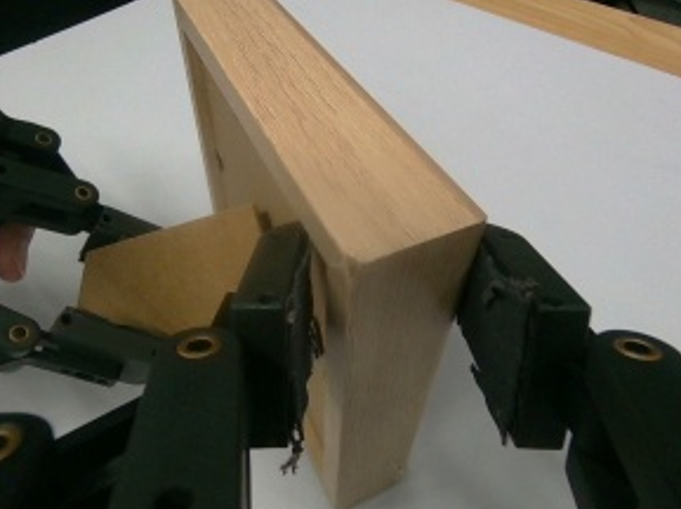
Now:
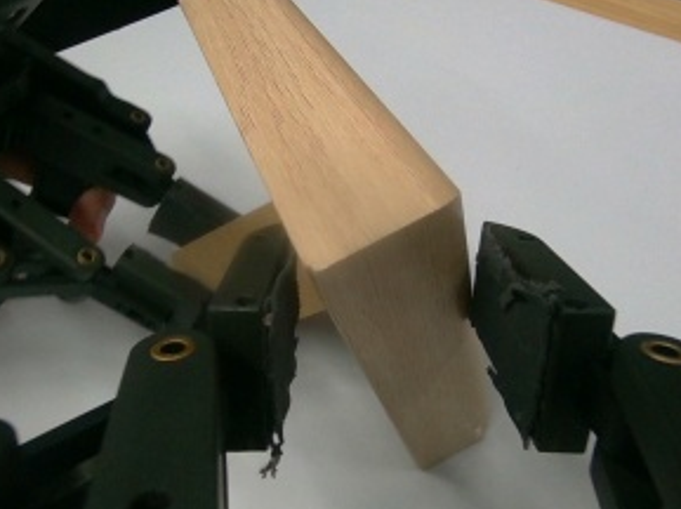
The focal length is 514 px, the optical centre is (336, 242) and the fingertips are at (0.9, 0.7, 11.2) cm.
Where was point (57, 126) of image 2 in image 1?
out of view
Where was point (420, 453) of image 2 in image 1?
[344, 493]
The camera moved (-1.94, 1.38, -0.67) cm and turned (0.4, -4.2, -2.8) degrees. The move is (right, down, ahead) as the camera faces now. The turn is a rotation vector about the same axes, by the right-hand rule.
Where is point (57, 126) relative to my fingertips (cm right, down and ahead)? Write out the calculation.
In image 1: out of view, so can't triangulate
Depth ≈ 17.1 cm
Right of the camera = (x - centre x) · depth / focal length = (57 - 336) · 17.1 / 514 = -9.3 cm
Down from the camera = (y - centre y) · depth / focal length = (126 - 242) · 17.1 / 514 = -3.9 cm
From the fingertips = (right, down, depth) - fingertips = (-9.3, -3.9, 17.1) - (0.9, 0.7, 11.2) = (-10.2, -4.6, 5.9) cm
Would the fingertips close on that exact spot? no
